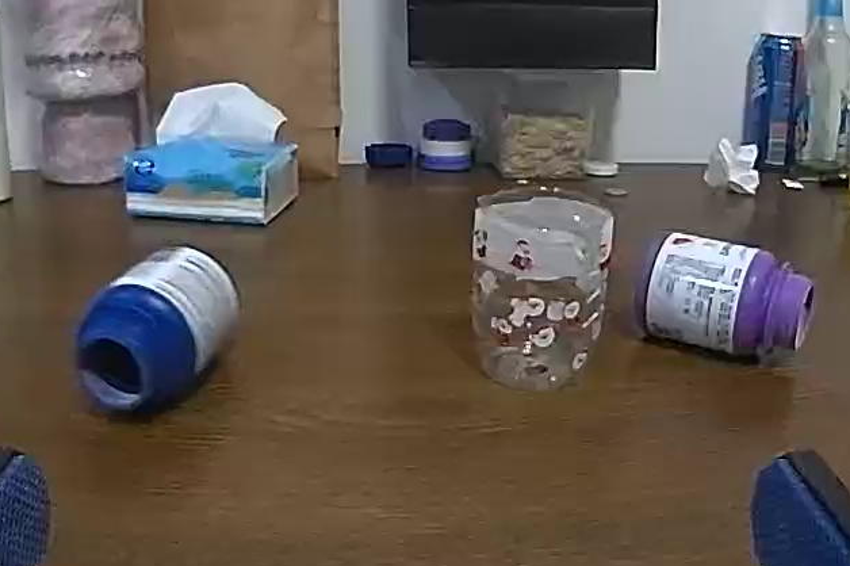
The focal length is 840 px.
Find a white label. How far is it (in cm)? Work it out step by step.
Position in the image: (188, 282)
Edge pixels: (150, 255), (228, 336)
Size in the image = sqrt((228 - 150)^2 + (336 - 255)^2) = 112 px
Real size ≈ 5.8 cm
Distance = focal length * real size / size in the image = 840 * 5.8 / 112 = 43.5 cm
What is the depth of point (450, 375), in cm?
44.2
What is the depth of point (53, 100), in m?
0.80
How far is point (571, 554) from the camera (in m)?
0.29
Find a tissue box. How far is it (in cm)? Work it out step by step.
Position in the image: (188, 178)
Edge pixels: (124, 174), (297, 185)
Size in the image = sqrt((297 - 124)^2 + (185 - 174)^2) = 173 px
Real size ≈ 15.4 cm
Distance = focal length * real size / size in the image = 840 * 15.4 / 173 = 74.8 cm
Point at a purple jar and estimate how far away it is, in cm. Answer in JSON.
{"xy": [715, 294], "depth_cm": 43.9}
